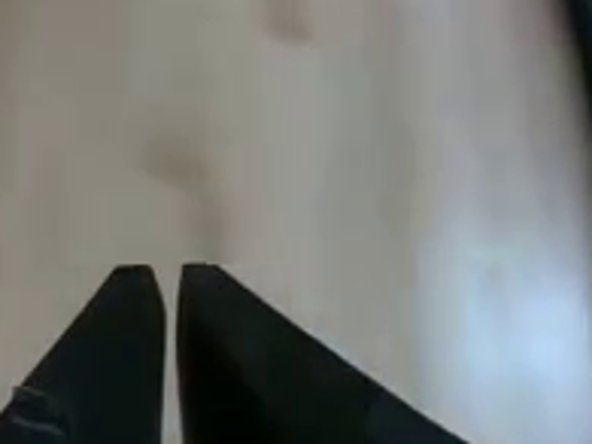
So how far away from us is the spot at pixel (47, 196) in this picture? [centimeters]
34.1 cm.
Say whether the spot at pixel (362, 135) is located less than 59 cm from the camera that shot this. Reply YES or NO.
YES.
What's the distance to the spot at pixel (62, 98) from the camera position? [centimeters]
Estimated at 36.3 cm.
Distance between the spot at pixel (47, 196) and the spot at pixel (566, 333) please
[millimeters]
257 mm or so.
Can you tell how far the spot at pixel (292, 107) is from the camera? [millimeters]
I'd estimate 440 mm.
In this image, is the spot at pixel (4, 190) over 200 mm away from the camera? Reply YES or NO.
YES.
